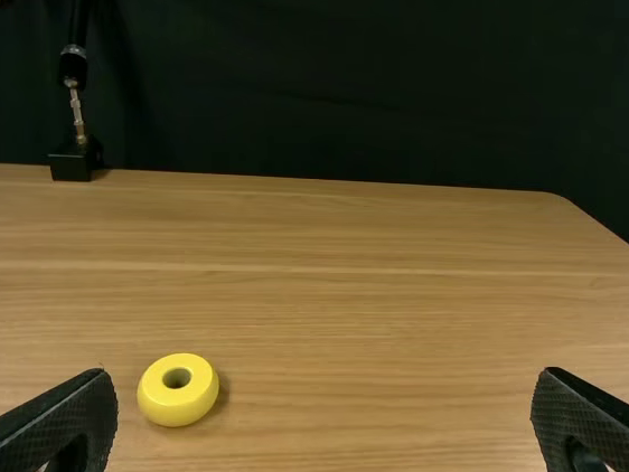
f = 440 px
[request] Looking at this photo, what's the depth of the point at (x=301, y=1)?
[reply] 23.5 inches
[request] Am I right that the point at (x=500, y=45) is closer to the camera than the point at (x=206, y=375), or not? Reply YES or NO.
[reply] NO
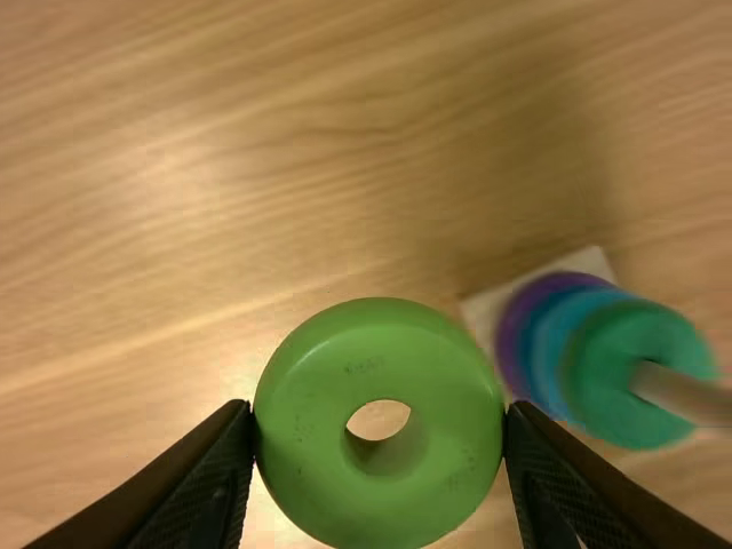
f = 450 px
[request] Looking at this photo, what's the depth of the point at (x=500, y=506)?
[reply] 10.5 inches
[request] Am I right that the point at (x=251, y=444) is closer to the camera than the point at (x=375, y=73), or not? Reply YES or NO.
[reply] YES
